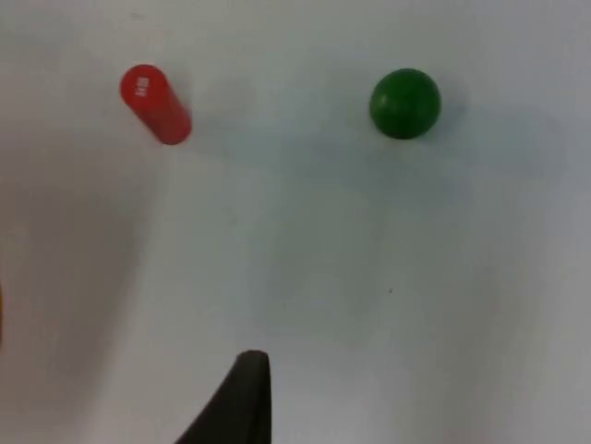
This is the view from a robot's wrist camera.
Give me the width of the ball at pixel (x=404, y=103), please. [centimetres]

4.4

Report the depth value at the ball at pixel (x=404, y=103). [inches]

13.7

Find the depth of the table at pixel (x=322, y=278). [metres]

0.366

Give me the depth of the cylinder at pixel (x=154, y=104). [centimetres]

33.5

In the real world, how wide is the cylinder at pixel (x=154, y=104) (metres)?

0.026

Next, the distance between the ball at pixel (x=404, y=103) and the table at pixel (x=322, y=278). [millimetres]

122

